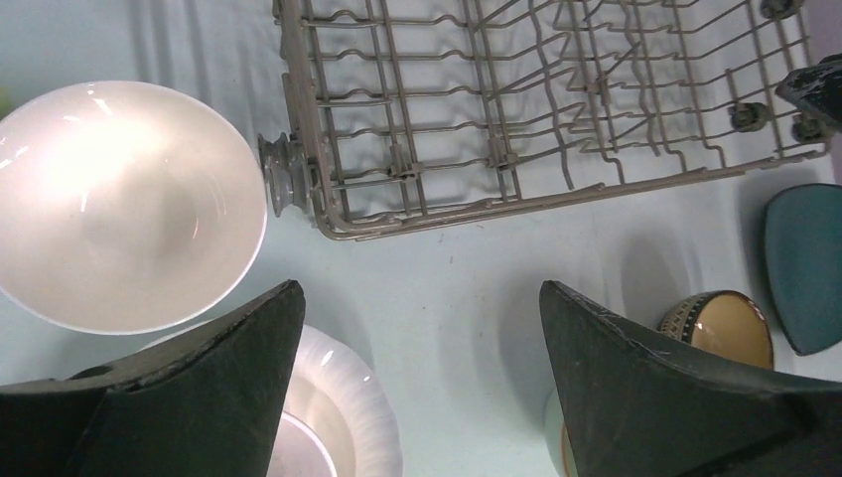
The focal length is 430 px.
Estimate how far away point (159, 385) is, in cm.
6.9
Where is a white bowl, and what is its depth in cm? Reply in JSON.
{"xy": [132, 204], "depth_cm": 24.7}
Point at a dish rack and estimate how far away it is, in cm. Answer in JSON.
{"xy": [484, 109], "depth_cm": 35.1}
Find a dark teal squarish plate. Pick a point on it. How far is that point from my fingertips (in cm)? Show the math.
Where the fingertips would meet: at (416, 290), depth ≈ 14.9 cm
Dark teal squarish plate: at (802, 234), depth ≈ 49.2 cm
Forward = object depth - fingertip depth = 49.2 - 14.9 = 34.3 cm
Right of the fingertips ≈ 44.3 cm
Down from the fingertips ≈ -2.4 cm
Straight-line distance = sqrt(forward^2 + right^2 + down^2) = sqrt(34.3^2 + 44.3^2 + (-2.4)^2) = 56.1 cm
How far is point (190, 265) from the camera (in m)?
0.250
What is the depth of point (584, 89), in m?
0.395
